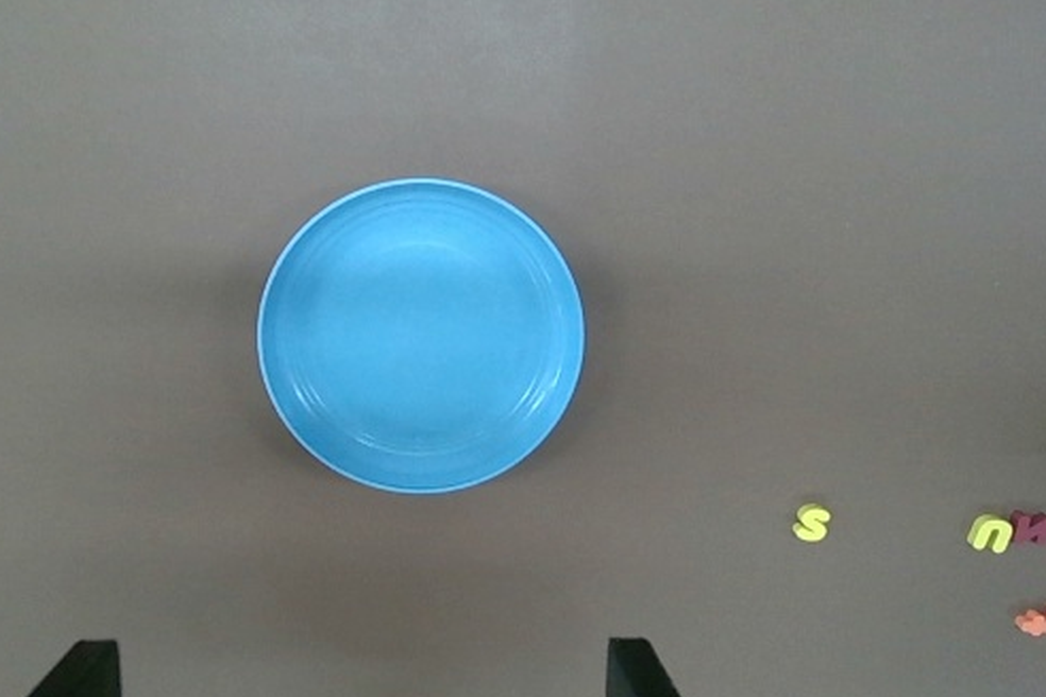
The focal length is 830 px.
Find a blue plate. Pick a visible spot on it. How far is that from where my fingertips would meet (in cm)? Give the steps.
Where the fingertips would meet: pixel (367, 656), depth ~ 16.4 cm
Blue plate: pixel (419, 326), depth ~ 51.6 cm
Forward = object depth - fingertip depth = 51.6 - 16.4 = 35.2 cm
Right of the fingertips ~ 1.1 cm
Down from the fingertips ~ -7.4 cm
Distance = sqrt(forward**2 + right**2 + down**2) = sqrt(35.2**2 + 1.1**2 + (-7.4)**2) = 36.0 cm
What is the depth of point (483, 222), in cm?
49.3
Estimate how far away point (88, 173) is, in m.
0.49
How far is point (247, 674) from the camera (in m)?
0.58
